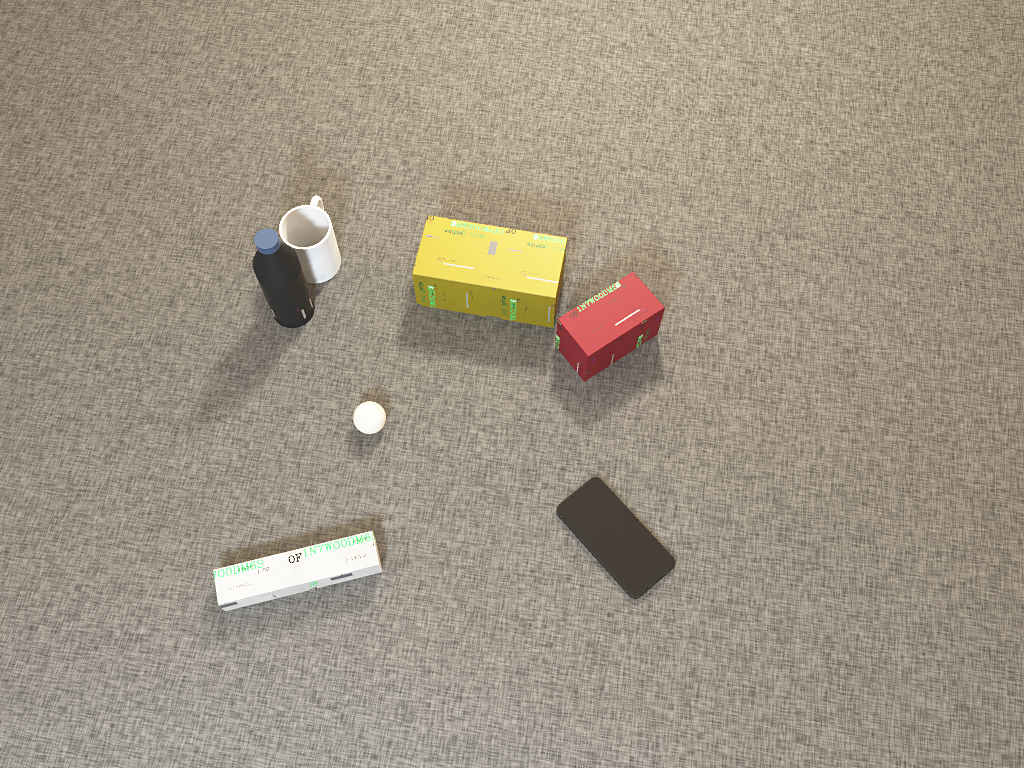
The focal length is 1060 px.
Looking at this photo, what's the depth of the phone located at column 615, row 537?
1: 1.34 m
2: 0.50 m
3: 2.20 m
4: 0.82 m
1
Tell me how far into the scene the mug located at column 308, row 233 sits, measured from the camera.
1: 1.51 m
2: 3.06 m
1
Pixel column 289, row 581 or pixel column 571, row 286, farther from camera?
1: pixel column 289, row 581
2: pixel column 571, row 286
2
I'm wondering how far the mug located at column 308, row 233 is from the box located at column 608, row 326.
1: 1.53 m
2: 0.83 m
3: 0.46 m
3
